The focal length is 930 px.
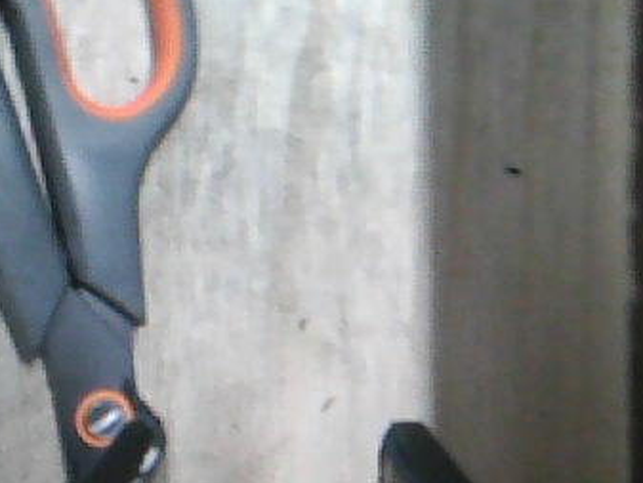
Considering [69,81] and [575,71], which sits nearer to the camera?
[69,81]

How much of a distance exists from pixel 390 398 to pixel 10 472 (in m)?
0.08

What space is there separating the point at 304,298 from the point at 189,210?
31 mm

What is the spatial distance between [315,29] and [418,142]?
3.4 cm

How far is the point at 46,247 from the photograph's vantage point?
0.522ft

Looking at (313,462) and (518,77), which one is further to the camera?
(518,77)

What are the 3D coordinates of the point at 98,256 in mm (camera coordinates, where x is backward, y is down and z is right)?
(-160, 3, -39)

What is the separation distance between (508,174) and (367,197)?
0.04 meters

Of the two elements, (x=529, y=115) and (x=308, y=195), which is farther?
(x=529, y=115)

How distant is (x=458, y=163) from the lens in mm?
209

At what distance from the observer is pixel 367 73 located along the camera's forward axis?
0.645 feet

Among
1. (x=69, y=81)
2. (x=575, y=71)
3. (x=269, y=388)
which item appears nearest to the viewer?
(x=69, y=81)

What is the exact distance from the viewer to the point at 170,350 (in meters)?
0.17

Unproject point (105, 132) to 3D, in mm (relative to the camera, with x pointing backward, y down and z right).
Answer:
(-163, -19, -38)

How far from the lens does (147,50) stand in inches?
6.83

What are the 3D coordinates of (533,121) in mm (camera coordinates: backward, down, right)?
(-219, -28, 49)

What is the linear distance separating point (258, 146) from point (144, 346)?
4.5cm

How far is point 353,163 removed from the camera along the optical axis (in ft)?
0.64

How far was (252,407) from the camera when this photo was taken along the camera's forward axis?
0.596ft

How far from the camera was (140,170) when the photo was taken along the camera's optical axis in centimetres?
16.7

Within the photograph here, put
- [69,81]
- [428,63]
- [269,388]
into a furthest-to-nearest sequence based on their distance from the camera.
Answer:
[428,63] > [269,388] > [69,81]

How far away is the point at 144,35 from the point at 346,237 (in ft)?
0.19

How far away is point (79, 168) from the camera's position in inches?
6.29
